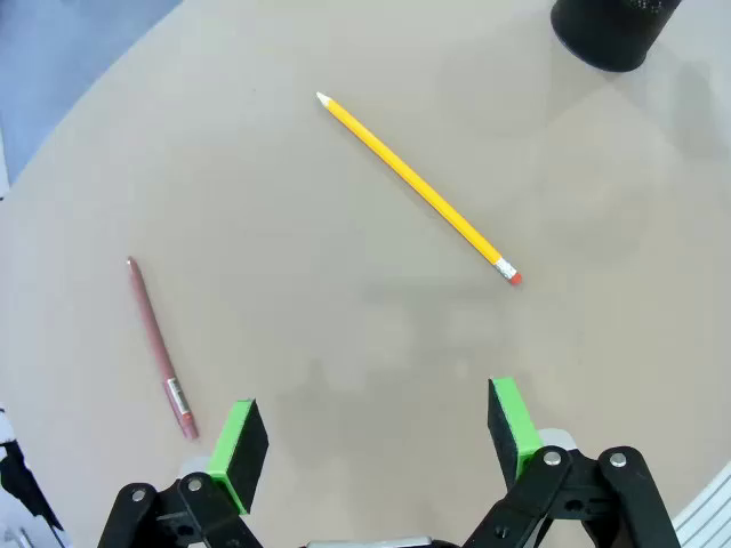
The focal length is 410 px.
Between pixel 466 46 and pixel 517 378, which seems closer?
pixel 517 378

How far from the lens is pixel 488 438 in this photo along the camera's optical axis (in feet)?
0.771

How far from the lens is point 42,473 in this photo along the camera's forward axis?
29.3 cm

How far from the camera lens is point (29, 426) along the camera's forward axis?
30.0cm

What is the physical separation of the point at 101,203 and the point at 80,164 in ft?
0.194

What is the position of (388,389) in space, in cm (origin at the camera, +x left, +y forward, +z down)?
(-1.3, 24.8, 6.6)

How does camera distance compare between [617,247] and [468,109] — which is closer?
[617,247]

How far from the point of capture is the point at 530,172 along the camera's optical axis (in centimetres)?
24.6

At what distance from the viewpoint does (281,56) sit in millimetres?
285

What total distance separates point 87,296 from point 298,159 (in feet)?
0.703

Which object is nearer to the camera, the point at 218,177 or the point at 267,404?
the point at 267,404

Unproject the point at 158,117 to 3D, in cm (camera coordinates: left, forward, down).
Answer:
(17.7, 30.0, -13.9)

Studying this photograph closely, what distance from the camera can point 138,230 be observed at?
11.47 inches

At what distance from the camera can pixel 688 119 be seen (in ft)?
0.749

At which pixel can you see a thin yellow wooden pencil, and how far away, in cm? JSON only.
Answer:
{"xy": [417, 188], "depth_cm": 25.4}

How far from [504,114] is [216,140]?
0.684 ft

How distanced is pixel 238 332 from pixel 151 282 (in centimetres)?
8.5

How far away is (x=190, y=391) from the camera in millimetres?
271
